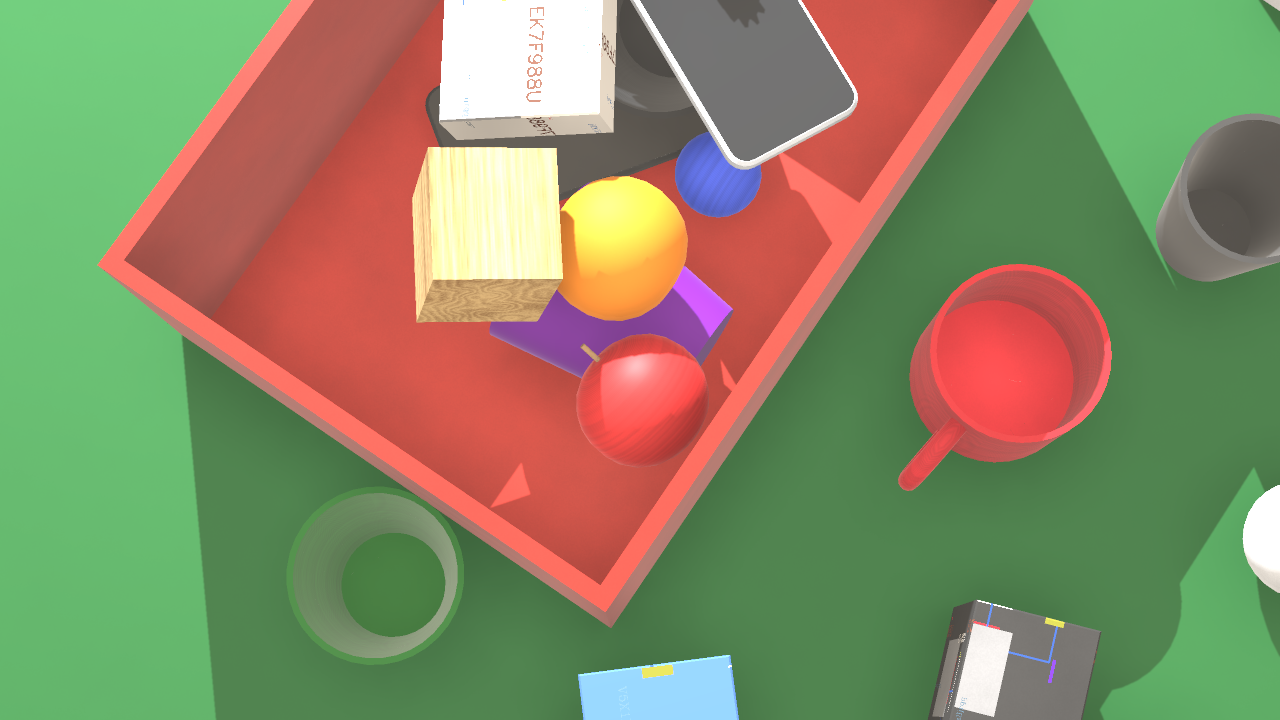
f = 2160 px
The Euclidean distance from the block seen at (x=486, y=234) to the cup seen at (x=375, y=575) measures 22.3 cm.
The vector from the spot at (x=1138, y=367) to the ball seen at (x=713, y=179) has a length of 23.4 cm.
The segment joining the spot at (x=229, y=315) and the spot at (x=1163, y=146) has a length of 47.9 cm.
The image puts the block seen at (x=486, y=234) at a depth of 91.5 cm.
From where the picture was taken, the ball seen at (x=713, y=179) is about 104.9 cm away.
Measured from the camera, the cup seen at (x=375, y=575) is 105.7 cm away.
